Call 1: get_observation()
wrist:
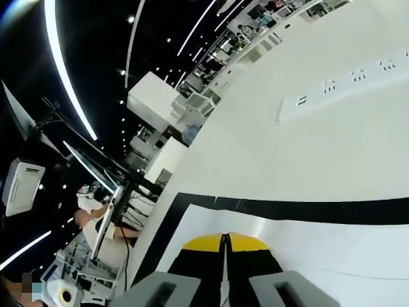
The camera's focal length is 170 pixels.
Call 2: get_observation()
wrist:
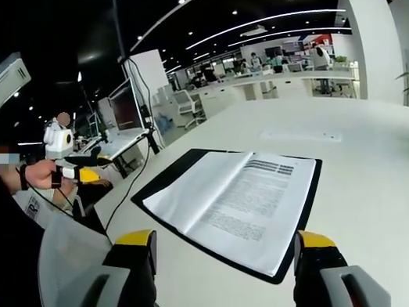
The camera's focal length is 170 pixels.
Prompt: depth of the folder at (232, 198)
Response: 0.34 m

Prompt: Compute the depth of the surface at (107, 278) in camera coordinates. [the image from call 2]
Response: 0.07 m

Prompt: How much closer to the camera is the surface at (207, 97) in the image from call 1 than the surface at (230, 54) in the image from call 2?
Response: 2.02 m

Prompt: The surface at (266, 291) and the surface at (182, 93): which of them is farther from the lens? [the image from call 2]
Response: the surface at (182, 93)

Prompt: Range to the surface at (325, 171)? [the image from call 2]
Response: 0.31 m

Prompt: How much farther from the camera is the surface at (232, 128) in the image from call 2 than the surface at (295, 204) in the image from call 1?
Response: 0.64 m

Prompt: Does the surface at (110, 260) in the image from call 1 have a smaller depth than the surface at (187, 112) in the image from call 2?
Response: yes

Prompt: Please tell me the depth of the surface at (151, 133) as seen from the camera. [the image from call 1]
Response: 4.86 m

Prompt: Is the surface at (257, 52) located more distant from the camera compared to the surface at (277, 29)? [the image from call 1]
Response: yes

